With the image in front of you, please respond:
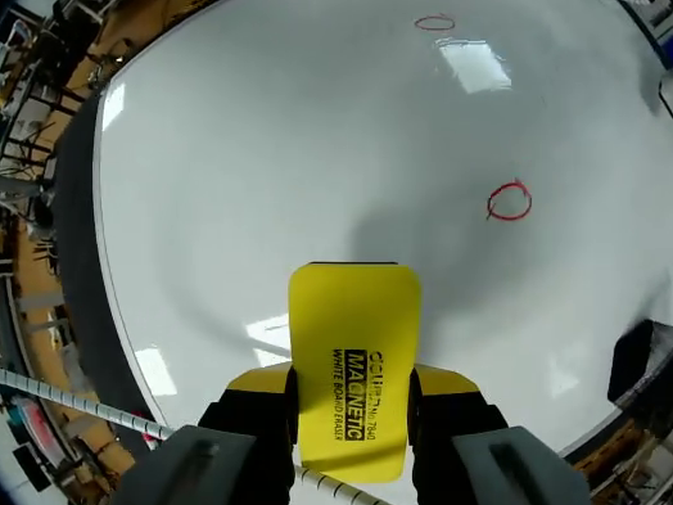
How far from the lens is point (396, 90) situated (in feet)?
0.54

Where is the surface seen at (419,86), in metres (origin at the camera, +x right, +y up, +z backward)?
(0.057, 0.119, -0.161)

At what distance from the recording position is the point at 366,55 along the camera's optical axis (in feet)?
0.54

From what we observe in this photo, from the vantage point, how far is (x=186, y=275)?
7.34 inches

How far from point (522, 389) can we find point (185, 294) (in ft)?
0.89

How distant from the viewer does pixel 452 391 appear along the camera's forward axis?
0.07 metres

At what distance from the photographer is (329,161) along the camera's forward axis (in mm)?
170

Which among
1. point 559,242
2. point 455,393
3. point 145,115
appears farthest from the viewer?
point 145,115

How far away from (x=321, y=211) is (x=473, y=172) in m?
0.10

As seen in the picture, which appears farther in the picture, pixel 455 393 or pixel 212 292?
pixel 212 292

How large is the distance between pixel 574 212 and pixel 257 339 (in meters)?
0.26

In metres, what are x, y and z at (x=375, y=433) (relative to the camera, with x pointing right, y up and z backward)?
(0.014, -0.072, -0.089)

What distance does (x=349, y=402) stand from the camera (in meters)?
0.09

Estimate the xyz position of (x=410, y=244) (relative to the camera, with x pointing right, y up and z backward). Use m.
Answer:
(0.046, 0.005, -0.164)

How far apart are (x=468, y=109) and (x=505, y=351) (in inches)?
6.87

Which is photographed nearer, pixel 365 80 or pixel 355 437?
pixel 355 437

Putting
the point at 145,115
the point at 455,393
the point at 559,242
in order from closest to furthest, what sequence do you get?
the point at 455,393
the point at 559,242
the point at 145,115

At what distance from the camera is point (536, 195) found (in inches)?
5.93

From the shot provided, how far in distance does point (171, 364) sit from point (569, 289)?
333mm

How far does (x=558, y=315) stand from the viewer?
14.9 centimetres

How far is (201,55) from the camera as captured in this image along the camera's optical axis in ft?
0.61

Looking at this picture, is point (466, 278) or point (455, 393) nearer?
point (455, 393)

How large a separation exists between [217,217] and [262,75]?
0.389 feet
